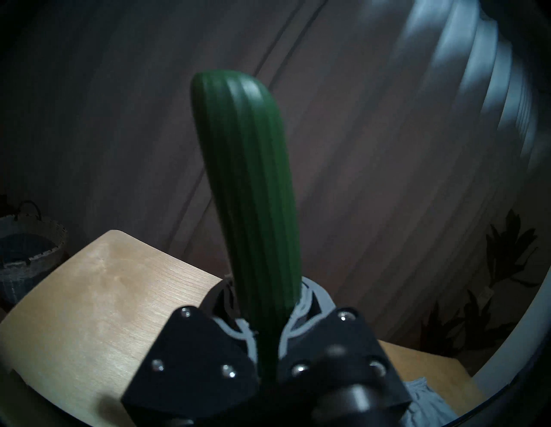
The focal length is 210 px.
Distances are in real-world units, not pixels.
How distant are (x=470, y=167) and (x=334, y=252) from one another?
94.9 centimetres

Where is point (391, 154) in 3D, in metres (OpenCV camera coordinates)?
(0.599, -0.290, 0.996)

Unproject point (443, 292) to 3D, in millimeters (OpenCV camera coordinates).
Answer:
(1200, 562, 1273)

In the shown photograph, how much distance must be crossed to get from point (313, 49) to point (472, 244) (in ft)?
4.96

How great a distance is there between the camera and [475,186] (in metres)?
1.05

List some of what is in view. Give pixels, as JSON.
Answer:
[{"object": "basket", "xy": [26, 247]}]

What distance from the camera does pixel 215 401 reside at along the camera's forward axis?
1.76 inches

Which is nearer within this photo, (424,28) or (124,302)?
(124,302)

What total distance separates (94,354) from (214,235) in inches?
34.01

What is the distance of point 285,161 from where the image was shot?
0.242 ft

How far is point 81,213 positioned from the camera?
3.059 feet

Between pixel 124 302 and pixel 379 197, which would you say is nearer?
pixel 124 302

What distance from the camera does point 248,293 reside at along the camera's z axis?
8.0 centimetres

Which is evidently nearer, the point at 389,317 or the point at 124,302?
the point at 124,302

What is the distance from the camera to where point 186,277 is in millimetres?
362

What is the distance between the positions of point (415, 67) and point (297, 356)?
1338 millimetres

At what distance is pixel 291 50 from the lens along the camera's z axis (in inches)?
32.51

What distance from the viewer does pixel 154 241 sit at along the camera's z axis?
40.00 inches
